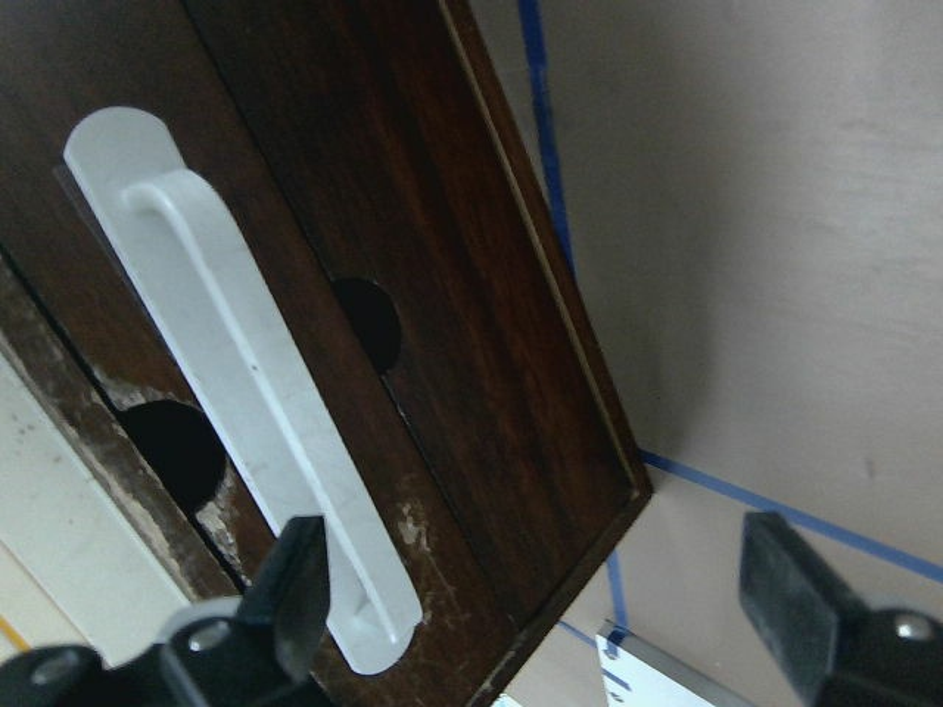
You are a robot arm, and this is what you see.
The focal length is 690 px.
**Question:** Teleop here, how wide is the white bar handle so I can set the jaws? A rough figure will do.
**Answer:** I'd put it at 3 cm.

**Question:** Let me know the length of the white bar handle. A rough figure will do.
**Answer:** About 18 cm, I think.

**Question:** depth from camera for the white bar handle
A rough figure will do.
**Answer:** Somewhere near 20 cm.

